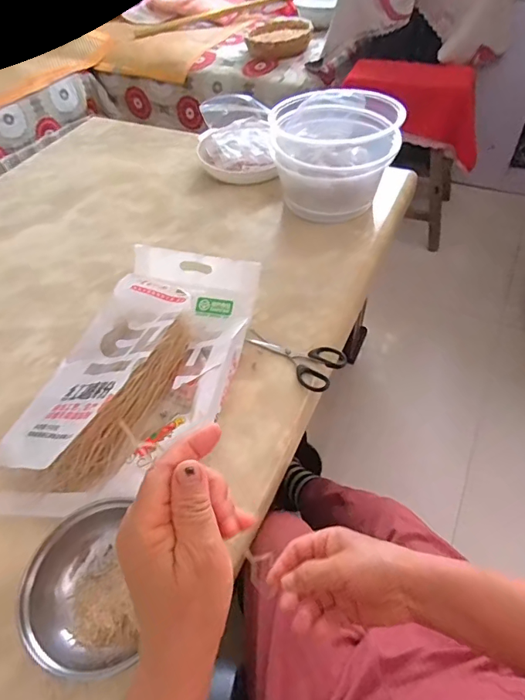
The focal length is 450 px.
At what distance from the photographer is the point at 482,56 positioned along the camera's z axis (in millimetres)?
1307

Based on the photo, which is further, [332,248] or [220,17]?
[220,17]

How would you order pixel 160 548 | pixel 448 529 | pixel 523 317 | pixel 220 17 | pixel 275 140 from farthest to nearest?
pixel 220 17 → pixel 523 317 → pixel 448 529 → pixel 275 140 → pixel 160 548

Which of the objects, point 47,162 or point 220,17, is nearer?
point 47,162

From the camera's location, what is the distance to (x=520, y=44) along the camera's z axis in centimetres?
135.9

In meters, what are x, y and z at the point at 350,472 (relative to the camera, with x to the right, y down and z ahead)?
(0.203, 0.284, 1.045)

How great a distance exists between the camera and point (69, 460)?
1.689ft

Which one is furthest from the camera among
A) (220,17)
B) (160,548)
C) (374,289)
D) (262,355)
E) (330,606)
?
(220,17)

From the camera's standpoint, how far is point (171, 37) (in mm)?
1590

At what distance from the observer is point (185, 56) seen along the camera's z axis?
1.634m

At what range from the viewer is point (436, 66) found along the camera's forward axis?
1.274 meters

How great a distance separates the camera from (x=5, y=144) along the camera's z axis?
4.954 ft

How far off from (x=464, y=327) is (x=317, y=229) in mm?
860

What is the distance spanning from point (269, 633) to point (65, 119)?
1.822 m

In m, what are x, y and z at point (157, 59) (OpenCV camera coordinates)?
(-0.382, -1.058, 1.643)

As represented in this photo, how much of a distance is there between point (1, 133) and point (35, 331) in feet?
3.796

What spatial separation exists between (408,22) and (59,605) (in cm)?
158.3

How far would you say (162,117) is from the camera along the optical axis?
175.0 centimetres

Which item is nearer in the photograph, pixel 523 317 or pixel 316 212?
pixel 316 212

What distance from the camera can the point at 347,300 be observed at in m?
0.741

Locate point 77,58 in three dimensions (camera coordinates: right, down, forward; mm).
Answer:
(-681, -1073, 1658)

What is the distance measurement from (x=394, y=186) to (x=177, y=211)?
479 mm

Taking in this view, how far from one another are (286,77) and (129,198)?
0.925m
